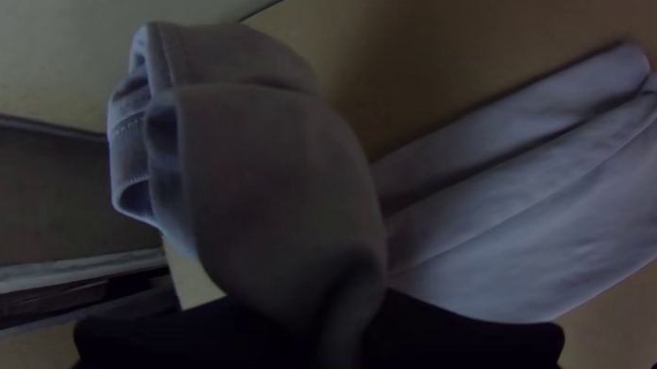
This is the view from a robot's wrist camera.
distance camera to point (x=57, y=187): 377 mm
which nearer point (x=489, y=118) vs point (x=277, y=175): Point (x=277, y=175)
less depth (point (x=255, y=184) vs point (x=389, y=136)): Point (x=255, y=184)
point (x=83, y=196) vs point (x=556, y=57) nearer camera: Point (x=556, y=57)
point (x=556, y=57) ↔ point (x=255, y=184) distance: 303 mm
